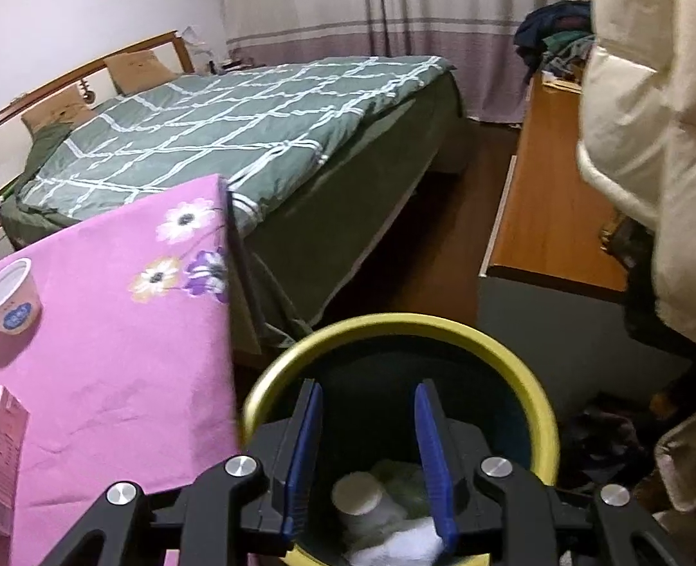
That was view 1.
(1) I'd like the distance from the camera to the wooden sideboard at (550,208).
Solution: 26.3 inches
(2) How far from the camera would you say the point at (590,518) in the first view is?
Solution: 2.3 inches
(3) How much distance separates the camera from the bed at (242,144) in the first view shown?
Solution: 43.8 inches
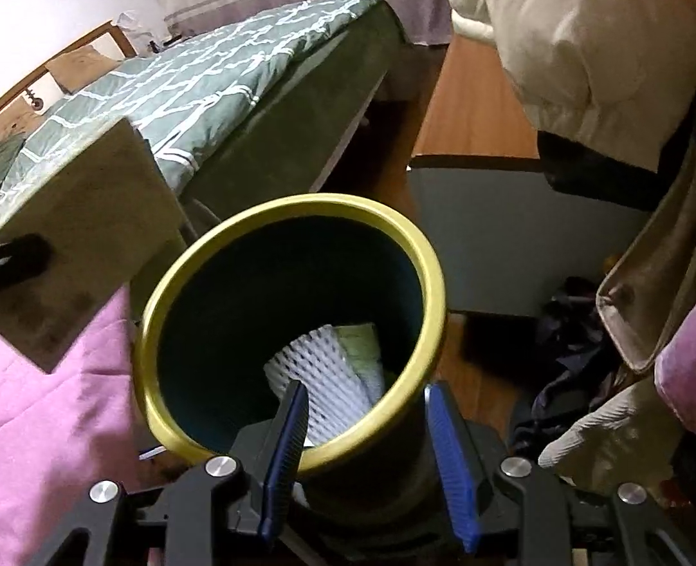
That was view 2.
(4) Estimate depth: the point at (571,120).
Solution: 6.4 inches
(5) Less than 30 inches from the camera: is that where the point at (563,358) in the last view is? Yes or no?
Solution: yes
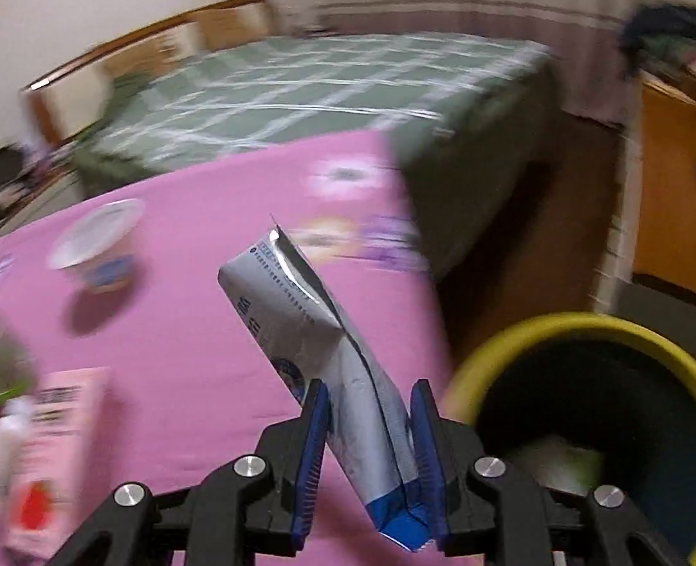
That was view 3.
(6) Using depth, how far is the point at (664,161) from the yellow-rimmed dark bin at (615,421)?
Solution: 29.9 inches
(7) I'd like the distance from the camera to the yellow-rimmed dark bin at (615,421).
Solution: 11.2 inches
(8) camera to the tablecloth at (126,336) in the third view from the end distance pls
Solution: 12.0 inches
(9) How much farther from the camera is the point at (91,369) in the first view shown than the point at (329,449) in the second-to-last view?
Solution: 3.5 inches
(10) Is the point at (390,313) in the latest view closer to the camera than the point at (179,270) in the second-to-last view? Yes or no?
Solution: yes
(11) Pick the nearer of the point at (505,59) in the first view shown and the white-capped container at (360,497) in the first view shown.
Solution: the white-capped container at (360,497) in the first view shown
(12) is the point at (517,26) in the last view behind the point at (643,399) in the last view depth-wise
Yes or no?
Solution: yes
